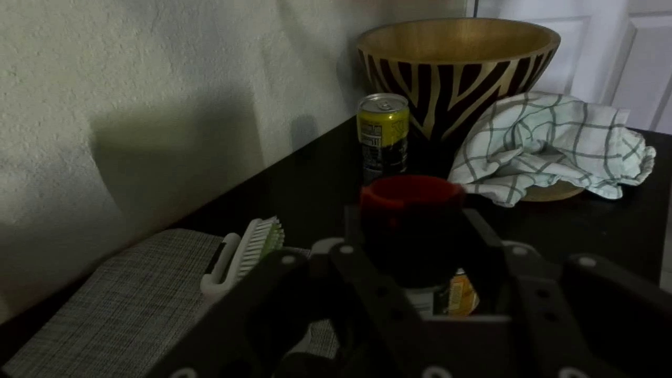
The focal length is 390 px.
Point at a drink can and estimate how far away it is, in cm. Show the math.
Pixel: (384, 132)
Opposite edges: (358, 140), (407, 136)
Apparent span = √((407 − 358)² + (140 − 136)²) = 49 px
Physical span ≈ 5.3 cm
Depth = focal length × physical span ÷ apparent span = 390 × 5.3 ÷ 49 = 42.2 cm
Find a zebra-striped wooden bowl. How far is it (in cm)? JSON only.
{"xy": [462, 94], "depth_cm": 53.6}
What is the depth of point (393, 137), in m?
0.42
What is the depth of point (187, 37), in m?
0.45
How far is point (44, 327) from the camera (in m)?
0.38
